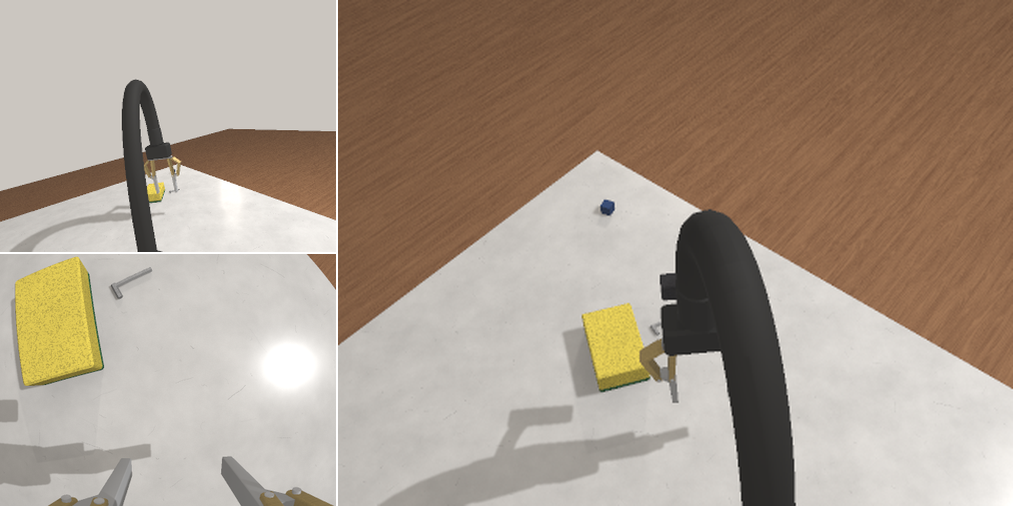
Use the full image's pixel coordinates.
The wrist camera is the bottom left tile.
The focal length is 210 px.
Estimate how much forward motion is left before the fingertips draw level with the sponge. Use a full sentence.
The gripper's remaining advance to be level with the sponge is 3.1 centimeters.
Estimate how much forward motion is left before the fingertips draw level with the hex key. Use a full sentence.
The gripper's remaining advance to be level with the hex key is 6.6 centimeters.
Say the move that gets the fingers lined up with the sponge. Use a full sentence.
Before approaching the sponge, the arm must first move 10.0 centimeters left and 10.8 centimeters up.
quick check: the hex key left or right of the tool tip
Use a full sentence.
For alignment with the hex key, the direction of travel is left.
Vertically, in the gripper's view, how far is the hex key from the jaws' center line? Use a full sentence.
In tool coordinates, the vertical delta from the gripper's pointing axis to the hex key is 16.1 centimeters up.
